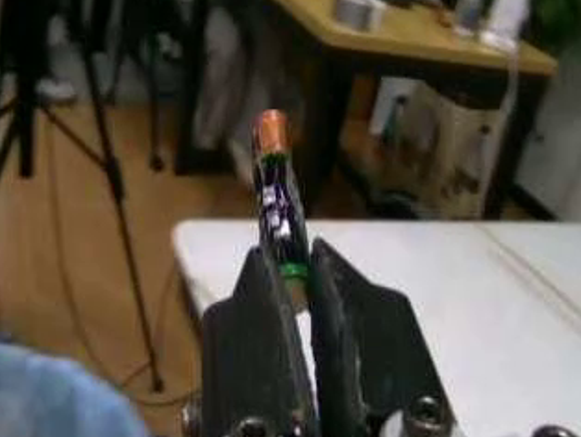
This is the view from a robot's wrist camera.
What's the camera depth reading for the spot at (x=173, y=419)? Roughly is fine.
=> 1.5 metres
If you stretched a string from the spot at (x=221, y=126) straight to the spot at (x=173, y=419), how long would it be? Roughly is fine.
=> 1.1 metres
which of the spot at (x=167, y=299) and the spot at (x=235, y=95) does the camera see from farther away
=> The spot at (x=235, y=95)
